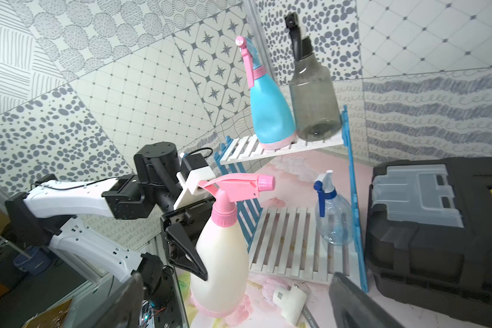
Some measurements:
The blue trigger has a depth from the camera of 0.442 m.
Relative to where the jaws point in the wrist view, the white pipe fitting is 0.323 m down.
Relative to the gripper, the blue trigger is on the right.
